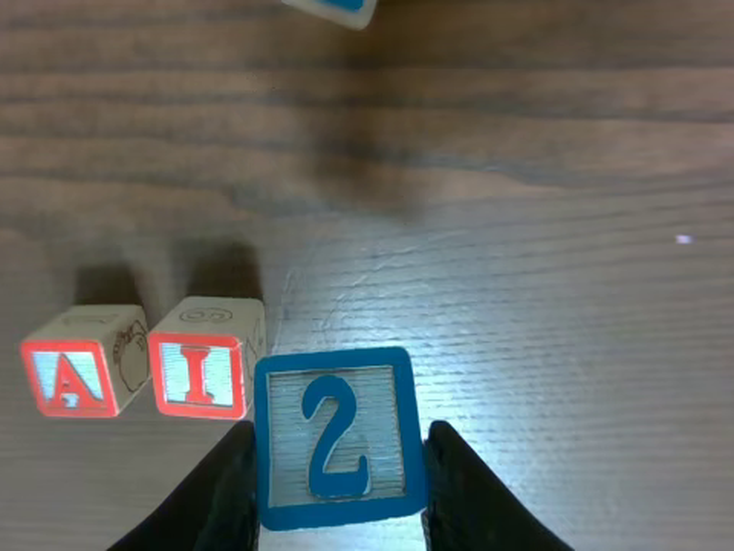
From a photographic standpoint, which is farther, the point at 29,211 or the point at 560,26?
the point at 29,211

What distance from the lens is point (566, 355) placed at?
17.8 cm

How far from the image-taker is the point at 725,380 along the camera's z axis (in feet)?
0.582

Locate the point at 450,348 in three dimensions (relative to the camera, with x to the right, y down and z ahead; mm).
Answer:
(29, 26, 180)

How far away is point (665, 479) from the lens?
192 mm

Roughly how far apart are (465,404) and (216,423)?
98 millimetres

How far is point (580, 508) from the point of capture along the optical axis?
0.654 ft

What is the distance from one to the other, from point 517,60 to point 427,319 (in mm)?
86

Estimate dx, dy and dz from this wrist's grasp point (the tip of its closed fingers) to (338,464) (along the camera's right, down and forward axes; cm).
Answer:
(0.3, -0.3, -1.3)

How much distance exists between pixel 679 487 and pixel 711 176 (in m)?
0.116

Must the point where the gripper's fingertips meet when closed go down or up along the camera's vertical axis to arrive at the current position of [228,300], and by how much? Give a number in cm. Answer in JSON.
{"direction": "up", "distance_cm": 2.5}

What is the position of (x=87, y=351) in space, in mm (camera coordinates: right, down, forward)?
(-90, 25, 154)

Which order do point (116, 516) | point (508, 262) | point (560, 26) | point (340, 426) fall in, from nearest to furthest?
point (340, 426) → point (560, 26) → point (508, 262) → point (116, 516)

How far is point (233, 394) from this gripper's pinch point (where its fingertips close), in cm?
7.0

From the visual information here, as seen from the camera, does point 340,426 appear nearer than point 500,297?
Yes

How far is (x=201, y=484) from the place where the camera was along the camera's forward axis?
6.9 centimetres

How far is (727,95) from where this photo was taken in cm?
14.8

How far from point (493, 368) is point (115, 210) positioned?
0.145 metres

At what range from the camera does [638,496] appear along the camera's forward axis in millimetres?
196

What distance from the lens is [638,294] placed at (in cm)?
16.9

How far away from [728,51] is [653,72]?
0.063 ft

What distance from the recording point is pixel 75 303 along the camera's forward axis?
0.182 metres

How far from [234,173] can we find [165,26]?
1.91 inches

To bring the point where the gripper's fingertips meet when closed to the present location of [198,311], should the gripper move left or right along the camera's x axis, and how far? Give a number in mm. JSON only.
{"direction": "left", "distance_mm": 50}

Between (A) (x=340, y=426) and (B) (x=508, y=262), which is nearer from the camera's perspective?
(A) (x=340, y=426)

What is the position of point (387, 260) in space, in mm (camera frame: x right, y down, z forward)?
(7, -5, 170)

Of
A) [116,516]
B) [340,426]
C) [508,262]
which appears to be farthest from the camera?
[116,516]
